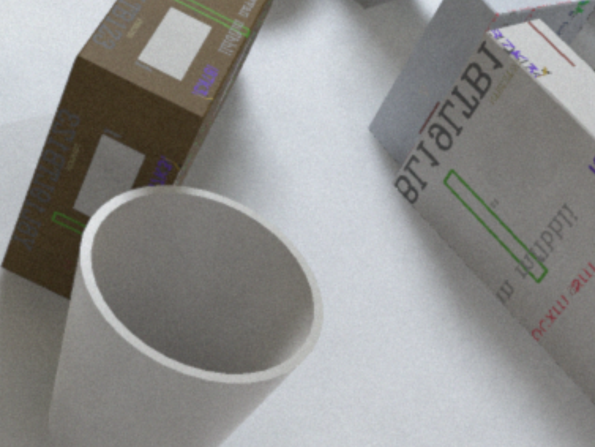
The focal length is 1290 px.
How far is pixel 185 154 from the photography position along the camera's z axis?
397mm

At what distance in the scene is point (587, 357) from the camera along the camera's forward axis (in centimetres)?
51.6

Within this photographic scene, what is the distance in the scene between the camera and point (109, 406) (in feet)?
1.205

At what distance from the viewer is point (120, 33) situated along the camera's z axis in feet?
1.315

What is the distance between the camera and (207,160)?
20.87 inches

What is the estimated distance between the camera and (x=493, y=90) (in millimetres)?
517

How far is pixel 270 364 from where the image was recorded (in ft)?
1.290

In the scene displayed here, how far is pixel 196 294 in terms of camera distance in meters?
0.416

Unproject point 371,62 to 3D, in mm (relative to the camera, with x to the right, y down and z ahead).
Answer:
(36, -78, 629)
